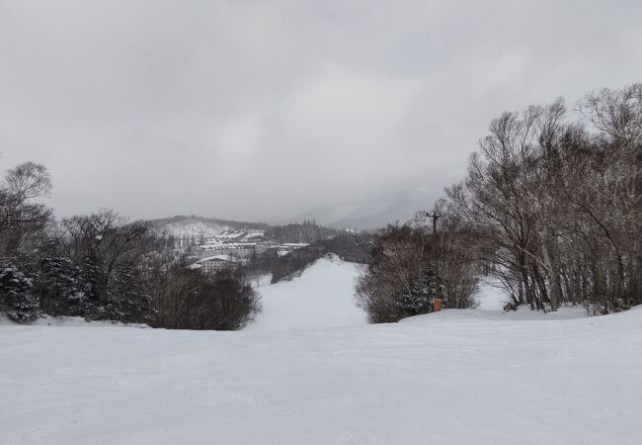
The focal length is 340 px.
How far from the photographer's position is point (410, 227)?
39.7 m

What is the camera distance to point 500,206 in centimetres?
1864

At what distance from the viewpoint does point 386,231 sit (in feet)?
134

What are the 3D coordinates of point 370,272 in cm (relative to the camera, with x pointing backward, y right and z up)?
(-4244, 618, -618)

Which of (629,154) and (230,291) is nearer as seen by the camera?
(629,154)

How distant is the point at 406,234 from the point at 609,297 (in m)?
23.3

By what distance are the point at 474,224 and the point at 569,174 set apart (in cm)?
635

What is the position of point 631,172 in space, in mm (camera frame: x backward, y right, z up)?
(-15211, 13803, 2216)

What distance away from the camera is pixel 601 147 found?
16.4m

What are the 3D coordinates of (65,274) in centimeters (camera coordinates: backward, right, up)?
(-3195, -2383, -484)

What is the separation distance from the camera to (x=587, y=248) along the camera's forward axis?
17328 millimetres

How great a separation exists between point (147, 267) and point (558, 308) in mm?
36153

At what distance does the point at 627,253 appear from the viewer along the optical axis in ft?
45.1

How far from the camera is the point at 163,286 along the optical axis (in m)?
34.8

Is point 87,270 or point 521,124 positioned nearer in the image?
point 521,124

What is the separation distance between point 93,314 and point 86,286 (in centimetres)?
284

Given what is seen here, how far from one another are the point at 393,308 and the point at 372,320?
610cm

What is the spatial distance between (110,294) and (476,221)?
35625 mm

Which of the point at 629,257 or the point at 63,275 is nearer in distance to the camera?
the point at 629,257

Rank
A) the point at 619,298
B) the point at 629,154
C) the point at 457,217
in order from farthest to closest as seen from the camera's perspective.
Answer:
1. the point at 457,217
2. the point at 629,154
3. the point at 619,298

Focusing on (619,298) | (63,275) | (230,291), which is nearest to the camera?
(619,298)

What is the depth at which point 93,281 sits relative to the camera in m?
34.8

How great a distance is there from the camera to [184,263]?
44.1 m
